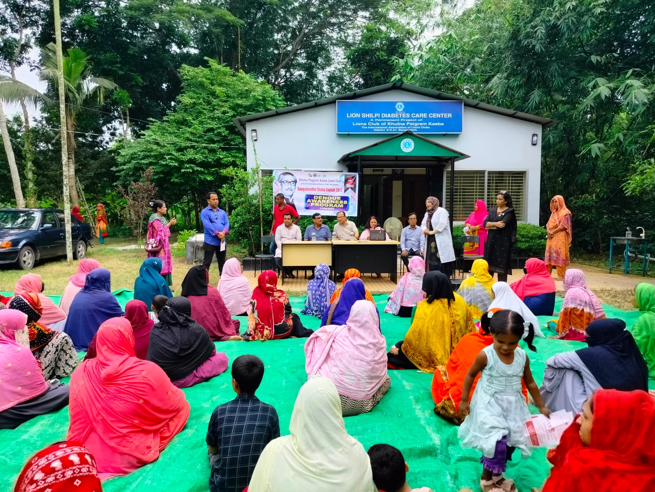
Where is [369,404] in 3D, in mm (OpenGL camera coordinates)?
(357, -1343, -3760)

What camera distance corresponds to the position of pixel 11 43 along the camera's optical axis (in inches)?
755

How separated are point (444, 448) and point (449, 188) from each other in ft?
36.0

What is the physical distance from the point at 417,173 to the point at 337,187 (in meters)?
4.21

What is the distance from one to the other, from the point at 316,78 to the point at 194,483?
29.1 meters

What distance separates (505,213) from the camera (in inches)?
307

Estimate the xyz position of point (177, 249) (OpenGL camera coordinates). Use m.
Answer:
(-4.71, -0.12, -13.84)

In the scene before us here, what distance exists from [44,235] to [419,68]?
15.4 m

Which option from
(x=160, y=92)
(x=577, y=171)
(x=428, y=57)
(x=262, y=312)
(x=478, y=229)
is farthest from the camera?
(x=160, y=92)

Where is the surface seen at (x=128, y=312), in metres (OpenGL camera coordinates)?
(-1.91, -0.64, -4.25)

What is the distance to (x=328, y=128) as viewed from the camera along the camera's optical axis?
519 inches

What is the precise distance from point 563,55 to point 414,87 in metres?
4.89

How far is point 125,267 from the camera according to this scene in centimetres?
1155

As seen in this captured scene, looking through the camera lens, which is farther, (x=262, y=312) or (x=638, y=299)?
(x=262, y=312)

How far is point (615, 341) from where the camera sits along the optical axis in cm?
306

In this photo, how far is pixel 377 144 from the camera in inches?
454

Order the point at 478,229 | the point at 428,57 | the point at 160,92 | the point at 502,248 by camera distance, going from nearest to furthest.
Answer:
the point at 502,248, the point at 478,229, the point at 428,57, the point at 160,92

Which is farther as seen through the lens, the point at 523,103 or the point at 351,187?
the point at 523,103

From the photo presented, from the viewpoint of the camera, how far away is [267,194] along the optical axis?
12180 millimetres

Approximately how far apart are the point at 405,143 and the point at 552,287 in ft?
19.9

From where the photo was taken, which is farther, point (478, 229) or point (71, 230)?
point (71, 230)

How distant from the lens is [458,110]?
43.0 ft

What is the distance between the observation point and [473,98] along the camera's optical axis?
18766mm
